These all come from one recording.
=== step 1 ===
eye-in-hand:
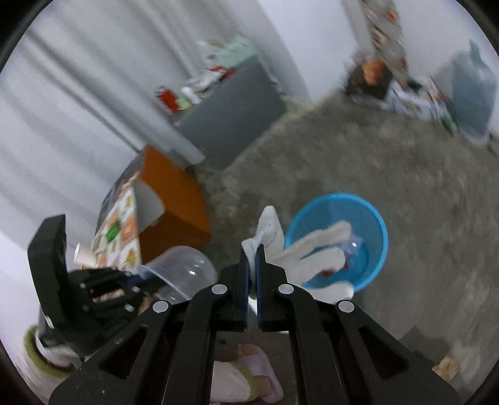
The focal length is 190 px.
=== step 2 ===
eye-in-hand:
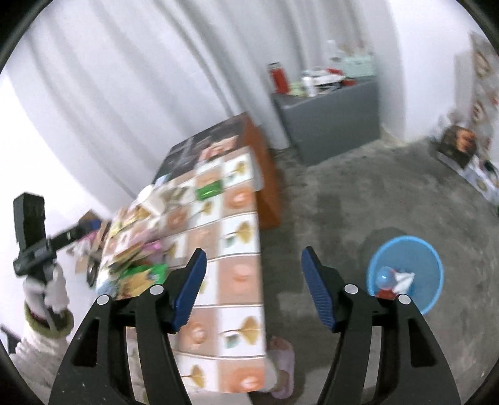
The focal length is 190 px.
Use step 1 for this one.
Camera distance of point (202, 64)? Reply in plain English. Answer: The distance between the lens and point (202, 64) is 91.4 centimeters.
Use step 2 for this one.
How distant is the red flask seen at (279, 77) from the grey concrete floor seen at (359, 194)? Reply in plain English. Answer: A straight line from the grey concrete floor seen at (359, 194) to the red flask seen at (279, 77) would be 74.3 centimeters long.
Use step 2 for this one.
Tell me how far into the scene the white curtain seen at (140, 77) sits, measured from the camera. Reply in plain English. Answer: The camera sees the white curtain seen at (140, 77) at a depth of 79.4 centimeters.
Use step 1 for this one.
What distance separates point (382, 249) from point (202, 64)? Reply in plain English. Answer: From point (382, 249) to point (202, 64) it is 126.9 centimeters.
